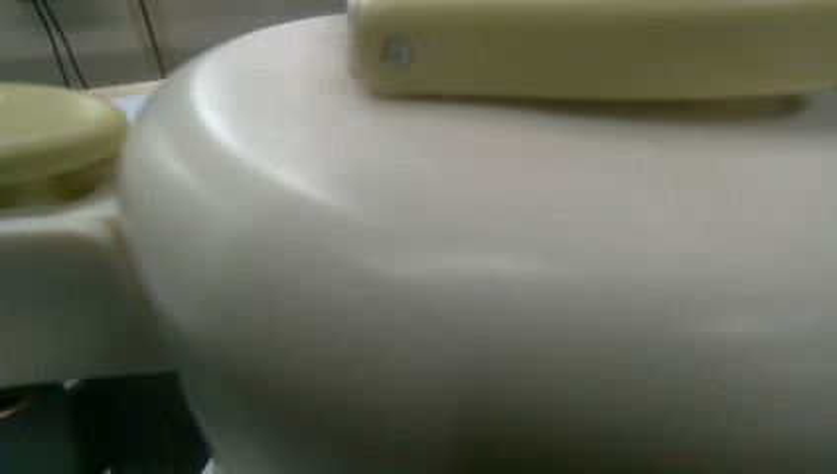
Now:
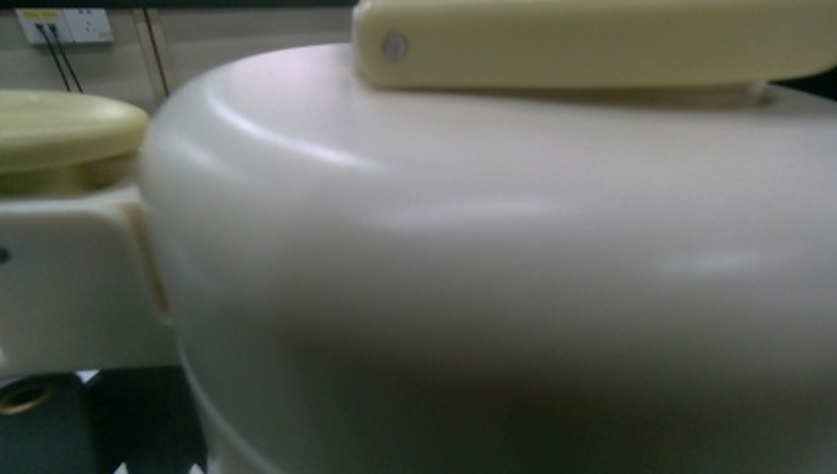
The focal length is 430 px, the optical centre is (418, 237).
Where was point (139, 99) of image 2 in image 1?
[124, 51]
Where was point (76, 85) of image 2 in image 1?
[59, 35]
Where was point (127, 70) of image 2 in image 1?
[112, 20]
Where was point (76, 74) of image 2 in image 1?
[58, 21]
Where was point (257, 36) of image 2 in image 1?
out of view
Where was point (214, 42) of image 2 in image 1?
out of view
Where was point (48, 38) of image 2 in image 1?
out of view
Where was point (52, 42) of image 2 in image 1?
out of view
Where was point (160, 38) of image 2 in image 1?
out of view
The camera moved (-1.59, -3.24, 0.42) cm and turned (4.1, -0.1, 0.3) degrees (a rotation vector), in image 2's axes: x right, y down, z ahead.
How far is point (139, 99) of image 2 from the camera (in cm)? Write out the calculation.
Match in image 1: (124, 51)
Lens distortion: small
With the camera's turn undone = (124, 51) rotated by (-4.1, 0.1, -0.3) degrees = (132, 88)
Shift in y = 88 - 99 = -11 px
Pixels from centre = 88 - 237 = -149 px
Depth = (focal length · move down - pixels from centre · move ahead) / shift = (430 · (-3.24) - (-149) · 0.42) / (-11) = (-1393.2 - (-62.58)) / (-11) = -1330.62 / (-11) = 121.0 cm
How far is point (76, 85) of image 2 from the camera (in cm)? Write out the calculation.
Match in image 1: (59, 35)
Lens distortion: small
With the camera's turn undone = (59, 35) rotated by (-4.1, 0.1, -0.3) degrees = (70, 73)
Shift in y = 73 - 85 = -12 px
Pixels from centre = 73 - 237 = -164 px
Depth = (focal length · move down - pixels from centre · move ahead) / shift = (430 · (-3.24) - (-164) · 0.42) / (-12) = (-1393.2 - (-68.88)) / (-12) = -1324.32 / (-12) = 110.4 cm
